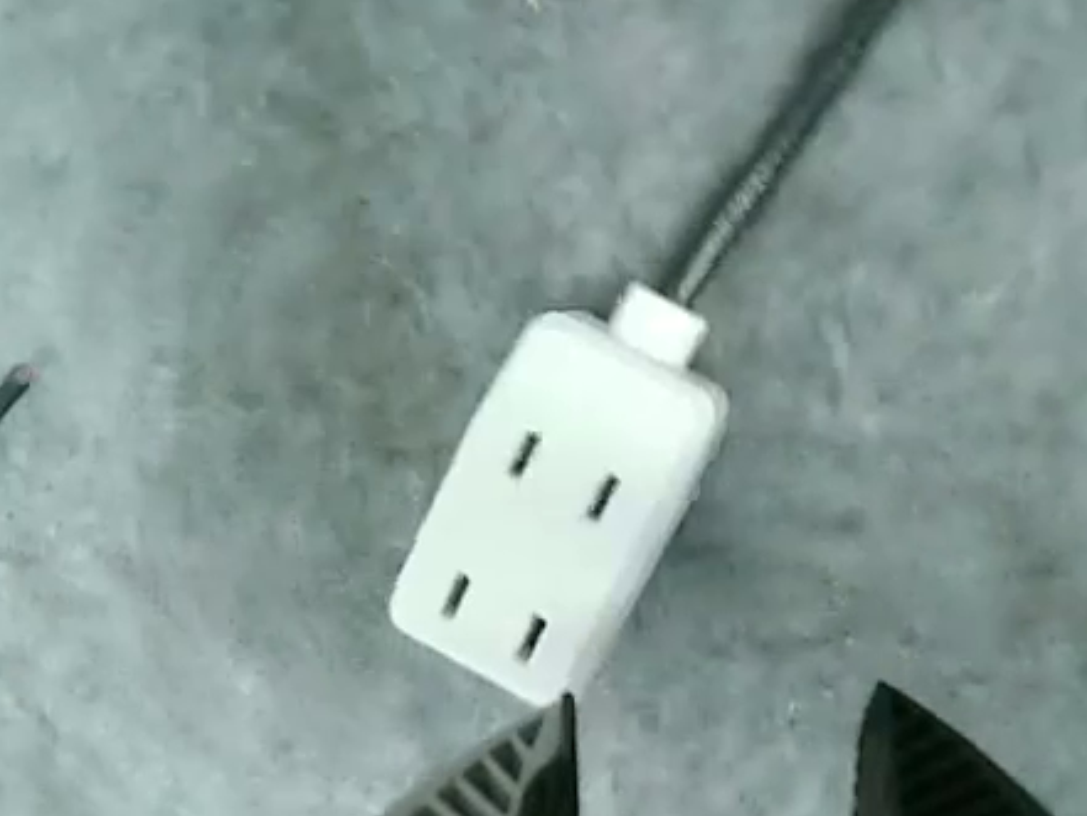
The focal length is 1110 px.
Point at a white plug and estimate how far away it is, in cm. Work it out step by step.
Location: (570, 479)
Opposite edges: (467, 668), (669, 301)
Span in the image = √((669 − 467)² + (668 − 301)²) = 419 px
True span ≈ 6.1 cm
Distance = focal length × true span / span in the image = 1110 × 6.1 / 419 = 16.2 cm
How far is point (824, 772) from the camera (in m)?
0.179
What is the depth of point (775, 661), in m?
0.175
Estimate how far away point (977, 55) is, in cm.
14.2
